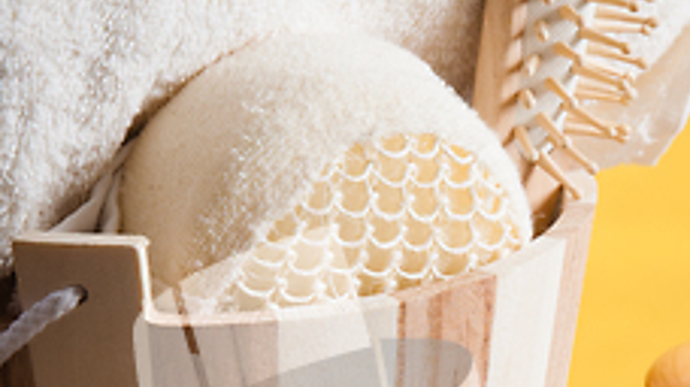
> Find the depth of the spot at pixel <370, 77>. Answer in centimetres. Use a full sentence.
The distance from the camera to the spot at pixel <370, 77> is 53.3 cm.
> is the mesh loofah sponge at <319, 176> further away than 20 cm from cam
Yes
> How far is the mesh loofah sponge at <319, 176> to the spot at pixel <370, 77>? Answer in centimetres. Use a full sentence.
Measured in 3D, the distance from the mesh loofah sponge at <319, 176> to the spot at pixel <370, 77> is 3.1 cm.
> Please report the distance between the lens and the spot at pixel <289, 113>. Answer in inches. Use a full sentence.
The spot at pixel <289, 113> sits 20.5 in from the camera.
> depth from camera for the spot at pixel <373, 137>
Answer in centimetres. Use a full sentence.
Relative to the camera, the spot at pixel <373, 137> sits at a depth of 52.4 cm.
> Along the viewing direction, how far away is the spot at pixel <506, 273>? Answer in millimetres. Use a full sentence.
Measured from the camera, the spot at pixel <506, 273> is 531 mm away.
